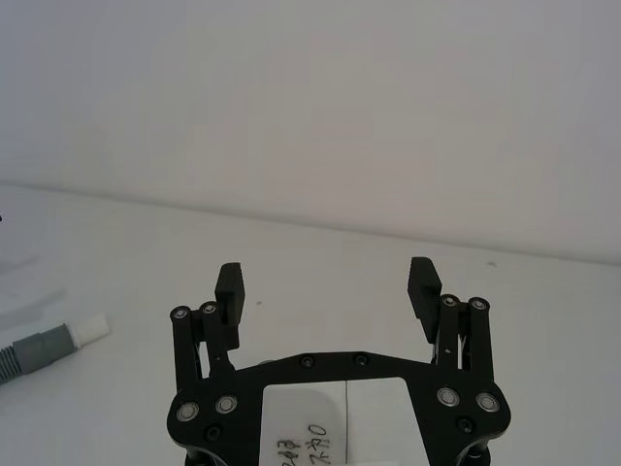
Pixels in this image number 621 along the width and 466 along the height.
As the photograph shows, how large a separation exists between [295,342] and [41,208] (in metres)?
0.39

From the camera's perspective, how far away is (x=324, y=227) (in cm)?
49.2

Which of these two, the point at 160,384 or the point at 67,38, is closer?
the point at 160,384

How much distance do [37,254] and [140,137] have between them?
0.19 metres

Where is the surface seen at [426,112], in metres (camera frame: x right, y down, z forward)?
(0.124, -0.131, 0.412)

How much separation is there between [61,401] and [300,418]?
25.1cm

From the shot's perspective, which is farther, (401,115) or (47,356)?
(401,115)

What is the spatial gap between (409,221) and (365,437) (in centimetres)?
40.5

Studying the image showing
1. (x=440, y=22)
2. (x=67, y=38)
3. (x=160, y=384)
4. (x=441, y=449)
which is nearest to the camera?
(x=441, y=449)

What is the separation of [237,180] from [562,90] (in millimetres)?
379

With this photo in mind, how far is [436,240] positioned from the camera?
19.17 inches

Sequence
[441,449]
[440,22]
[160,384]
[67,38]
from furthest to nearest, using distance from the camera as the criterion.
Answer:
[67,38] > [440,22] > [160,384] > [441,449]

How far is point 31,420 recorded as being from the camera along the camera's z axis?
25.7 centimetres

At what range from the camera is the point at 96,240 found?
43.1 centimetres

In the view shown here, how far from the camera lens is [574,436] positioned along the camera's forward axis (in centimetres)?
26.6

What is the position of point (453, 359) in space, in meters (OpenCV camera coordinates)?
(0.048, 0.043, 0.128)

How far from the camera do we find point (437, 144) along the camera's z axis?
427mm

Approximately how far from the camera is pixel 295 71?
0.42 m

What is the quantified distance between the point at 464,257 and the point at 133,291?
1.161ft

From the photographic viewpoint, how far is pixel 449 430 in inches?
3.94

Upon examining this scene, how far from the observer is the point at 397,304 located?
368mm

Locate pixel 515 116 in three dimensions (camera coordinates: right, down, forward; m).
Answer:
(0.213, -0.122, 0.396)

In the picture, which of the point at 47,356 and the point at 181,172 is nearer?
the point at 47,356
